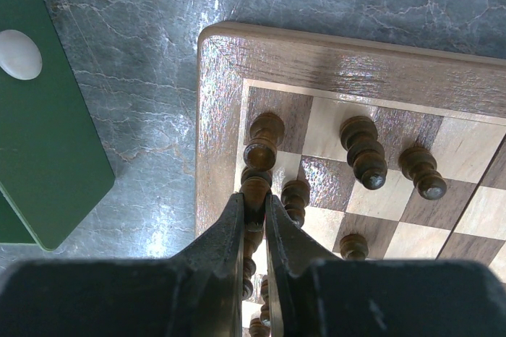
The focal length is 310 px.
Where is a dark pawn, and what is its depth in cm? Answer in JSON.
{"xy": [361, 145], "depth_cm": 12.4}
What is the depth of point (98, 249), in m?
0.252
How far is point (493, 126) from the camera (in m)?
0.138
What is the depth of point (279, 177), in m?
0.166
